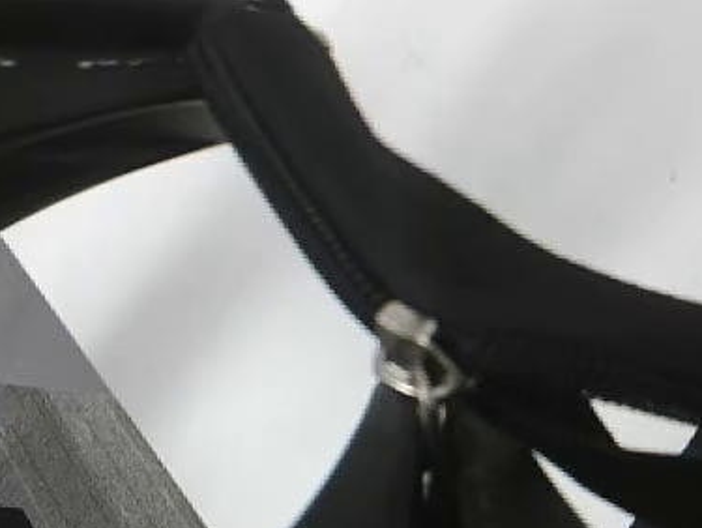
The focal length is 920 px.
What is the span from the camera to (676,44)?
329mm

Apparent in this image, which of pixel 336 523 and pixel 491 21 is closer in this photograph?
pixel 336 523

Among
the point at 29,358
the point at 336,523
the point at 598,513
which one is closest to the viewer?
the point at 336,523

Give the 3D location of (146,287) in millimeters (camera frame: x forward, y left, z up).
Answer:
(476, 102, -12)

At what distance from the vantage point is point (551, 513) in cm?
8.4

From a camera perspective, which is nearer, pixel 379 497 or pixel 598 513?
pixel 379 497

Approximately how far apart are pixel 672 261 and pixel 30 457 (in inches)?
66.37

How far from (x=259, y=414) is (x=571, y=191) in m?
0.171

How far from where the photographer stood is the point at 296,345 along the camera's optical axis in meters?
0.407

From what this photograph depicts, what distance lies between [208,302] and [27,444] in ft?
4.925

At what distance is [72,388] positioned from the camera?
89.2cm

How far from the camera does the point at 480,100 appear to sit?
378 millimetres

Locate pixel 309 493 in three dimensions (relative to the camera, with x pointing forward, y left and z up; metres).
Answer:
(0.388, 0.017, -0.096)

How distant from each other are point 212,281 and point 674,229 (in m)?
0.225

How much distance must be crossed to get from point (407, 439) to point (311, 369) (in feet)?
0.991

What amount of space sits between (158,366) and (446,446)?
0.375m

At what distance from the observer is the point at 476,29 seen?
0.387m

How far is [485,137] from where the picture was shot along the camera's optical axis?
373 mm

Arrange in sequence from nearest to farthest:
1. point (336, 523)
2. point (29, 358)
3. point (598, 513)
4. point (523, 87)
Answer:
point (336, 523)
point (598, 513)
point (523, 87)
point (29, 358)

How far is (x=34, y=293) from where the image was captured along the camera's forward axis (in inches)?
31.58

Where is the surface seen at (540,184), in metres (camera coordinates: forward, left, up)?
(0.353, -0.074, 0.031)

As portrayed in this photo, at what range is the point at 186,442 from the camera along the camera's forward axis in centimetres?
43.8

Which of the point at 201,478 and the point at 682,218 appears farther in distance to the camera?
the point at 201,478
